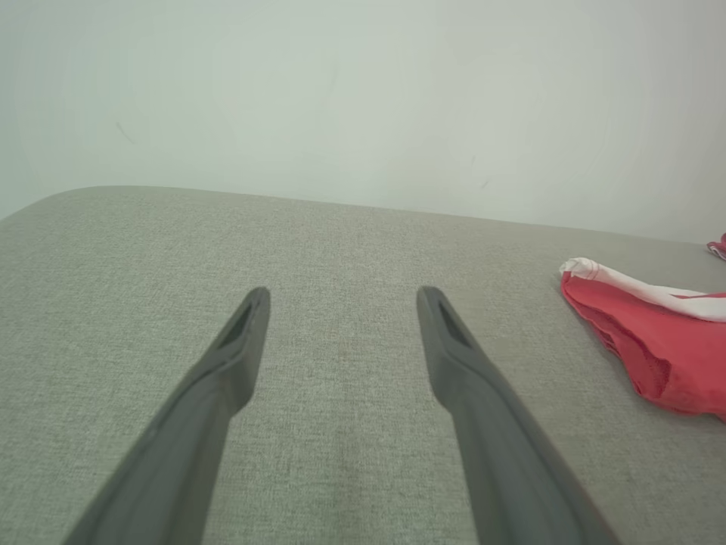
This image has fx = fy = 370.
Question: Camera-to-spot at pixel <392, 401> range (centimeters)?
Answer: The spot at pixel <392, 401> sits about 21 cm away.

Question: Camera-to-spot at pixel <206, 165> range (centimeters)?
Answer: The spot at pixel <206, 165> sits about 59 cm away.

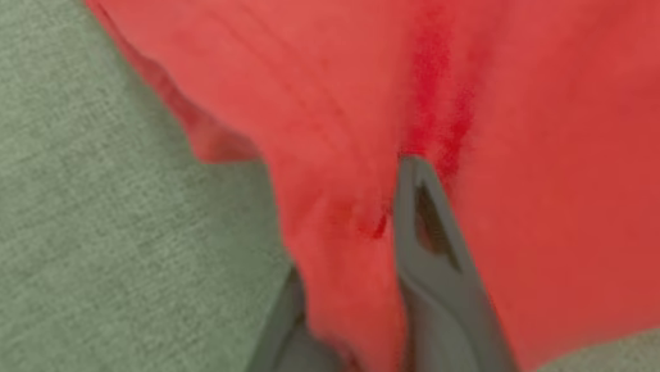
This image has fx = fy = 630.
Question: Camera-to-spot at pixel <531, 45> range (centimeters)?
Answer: The spot at pixel <531, 45> sits about 13 cm away.

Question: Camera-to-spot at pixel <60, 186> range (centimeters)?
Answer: The spot at pixel <60, 186> sits about 14 cm away.

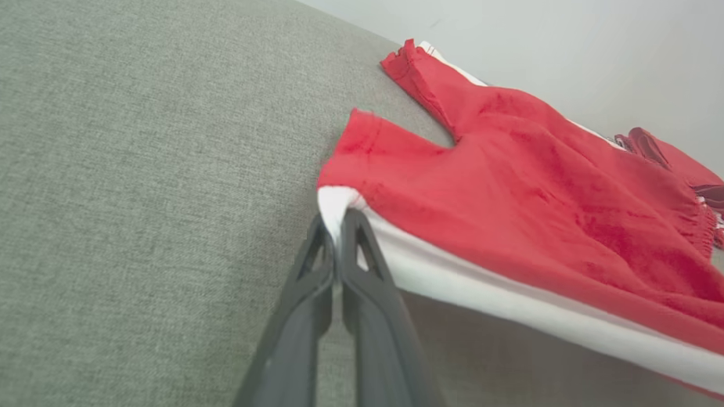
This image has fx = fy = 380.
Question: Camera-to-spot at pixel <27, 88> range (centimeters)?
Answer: The spot at pixel <27, 88> sits about 15 cm away.

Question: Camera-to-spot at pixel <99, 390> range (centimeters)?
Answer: The spot at pixel <99, 390> sits about 10 cm away.

